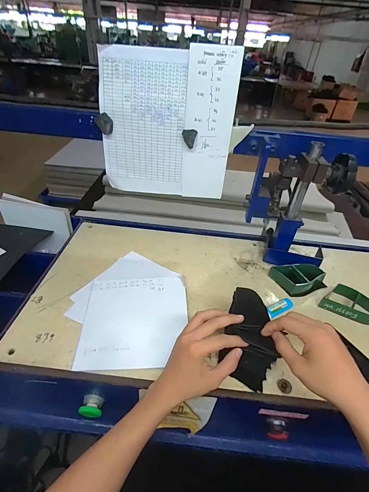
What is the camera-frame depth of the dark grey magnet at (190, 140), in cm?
56.9
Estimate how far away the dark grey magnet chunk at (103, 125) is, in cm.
56.3
